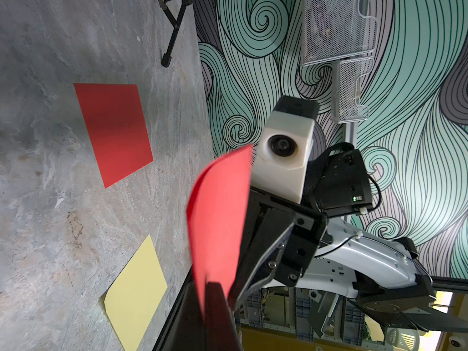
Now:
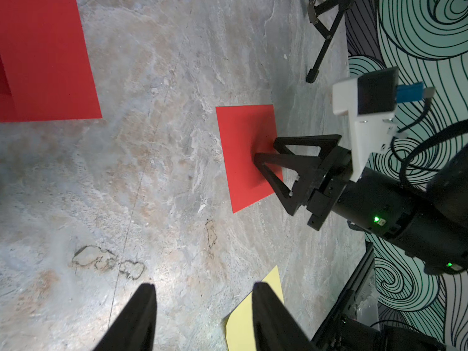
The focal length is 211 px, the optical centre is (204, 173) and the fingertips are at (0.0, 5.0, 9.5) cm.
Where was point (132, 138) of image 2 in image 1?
out of view
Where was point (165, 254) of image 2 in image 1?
[17, 261]
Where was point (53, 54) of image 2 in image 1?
out of view
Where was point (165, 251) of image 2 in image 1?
[17, 258]
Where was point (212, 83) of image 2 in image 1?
[52, 64]
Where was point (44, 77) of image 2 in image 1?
out of view
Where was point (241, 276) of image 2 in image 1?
[115, 254]
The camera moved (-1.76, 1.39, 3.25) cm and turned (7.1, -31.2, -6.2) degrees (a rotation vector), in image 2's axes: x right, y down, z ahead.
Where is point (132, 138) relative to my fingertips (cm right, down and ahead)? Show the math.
Match in image 1: out of view, so can't triangulate
Depth by eye ≈ 18.1 cm
Right of the camera ≈ -6.1 cm
Down from the camera ≈ -2.8 cm
Offset = (right, down, depth) - fingertips = (-6.1, -2.8, 18.1) - (0.0, 5.0, 9.5) = (-6.1, -7.8, 8.6) cm
If I closed now, would that point be between the fingertips? no
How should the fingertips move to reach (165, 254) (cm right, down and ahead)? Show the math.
Match in image 1: (17, 261)
Lens distortion: small
Corrected for the turn = (17, 261) rotated by (-7.1, 31.2, 6.2) degrees = (154, 255)
Disparity in x = 154 - 165 = -11 px
Pixels from centre = 154 - 204 = -50 px
Depth = (focal length * move right - pixels from centre * move ahead) / disparity = (211 * (-1.76) - (-50) * 3.25) / (-11) = (-371.36 - (-162.5)) / (-11) = -208.86 / (-11) = 19.0 cm
Right of the camera ≈ -3.5 cm
Down from the camera ≈ 6.8 cm
Offset = (right, down, depth) - fingertips = (-3.5, 6.8, 19.0) - (0.0, 5.0, 9.5) = (-3.5, 1.8, 9.5) cm
If I closed now, would that point be between the fingertips? no
